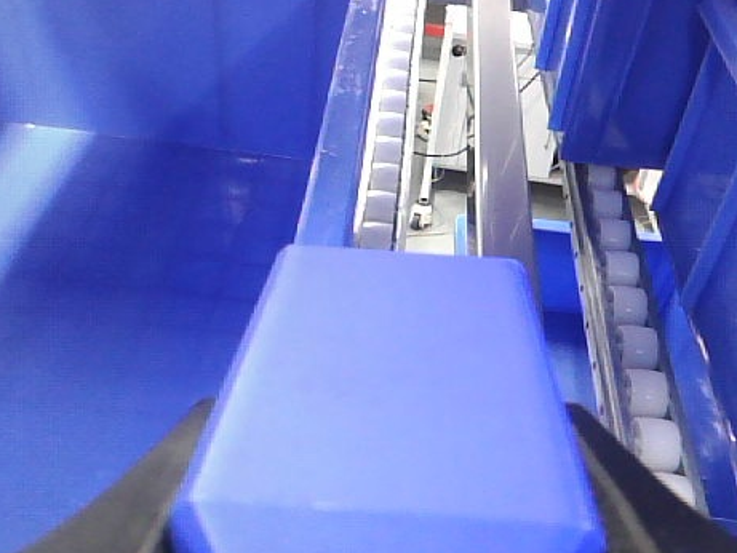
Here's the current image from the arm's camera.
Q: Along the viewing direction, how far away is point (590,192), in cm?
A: It's roughly 61.0 centimetres from the lens.
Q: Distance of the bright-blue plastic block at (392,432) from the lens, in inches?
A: The bright-blue plastic block at (392,432) sits about 3.4 inches away.
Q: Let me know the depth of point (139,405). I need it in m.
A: About 0.420 metres.
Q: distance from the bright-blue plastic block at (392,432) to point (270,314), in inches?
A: Roughly 1.2 inches in a straight line.
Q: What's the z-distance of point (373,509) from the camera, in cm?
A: I'd say 7.7 centimetres.
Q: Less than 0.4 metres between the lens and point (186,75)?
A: no
